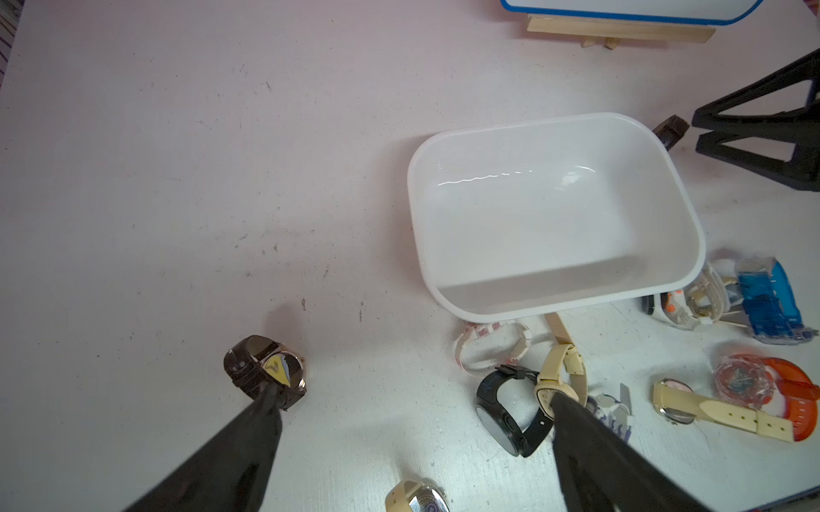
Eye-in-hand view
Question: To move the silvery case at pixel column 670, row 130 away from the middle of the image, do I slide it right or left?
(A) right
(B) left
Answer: A

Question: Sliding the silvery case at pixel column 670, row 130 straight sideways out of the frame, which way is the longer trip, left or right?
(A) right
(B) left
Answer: B

